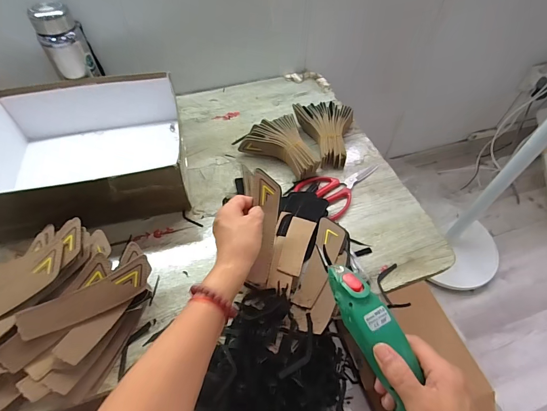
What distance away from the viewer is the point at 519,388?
2.917 feet

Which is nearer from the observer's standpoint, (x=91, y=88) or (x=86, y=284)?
(x=86, y=284)

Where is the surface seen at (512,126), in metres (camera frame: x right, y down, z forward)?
(0.958, -0.316, 1.259)

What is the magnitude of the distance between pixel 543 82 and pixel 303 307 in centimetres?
138.4

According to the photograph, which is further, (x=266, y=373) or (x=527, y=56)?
(x=527, y=56)

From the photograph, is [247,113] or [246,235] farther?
[247,113]

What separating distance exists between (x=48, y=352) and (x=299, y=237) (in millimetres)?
362

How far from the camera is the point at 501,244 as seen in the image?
45.74 inches

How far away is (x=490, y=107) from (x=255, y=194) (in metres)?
1.385

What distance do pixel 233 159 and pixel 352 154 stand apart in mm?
252

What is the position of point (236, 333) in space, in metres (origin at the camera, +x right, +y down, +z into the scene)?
(-0.051, 0.178, 0.437)

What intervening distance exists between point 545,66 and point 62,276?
1.622 metres

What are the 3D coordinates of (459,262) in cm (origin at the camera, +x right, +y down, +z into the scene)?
(65.0, 19.9, 109.7)

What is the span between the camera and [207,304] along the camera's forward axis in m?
0.323

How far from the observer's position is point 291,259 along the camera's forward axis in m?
0.483

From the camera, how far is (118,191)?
488mm

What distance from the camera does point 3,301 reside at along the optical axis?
392mm

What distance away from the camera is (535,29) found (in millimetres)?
1156

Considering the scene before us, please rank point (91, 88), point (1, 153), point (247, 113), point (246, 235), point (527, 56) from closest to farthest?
point (246, 235)
point (1, 153)
point (91, 88)
point (247, 113)
point (527, 56)

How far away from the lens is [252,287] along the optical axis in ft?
1.500

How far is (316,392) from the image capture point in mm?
402

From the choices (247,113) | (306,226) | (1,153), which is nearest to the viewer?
(306,226)

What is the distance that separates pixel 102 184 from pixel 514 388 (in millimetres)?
1164
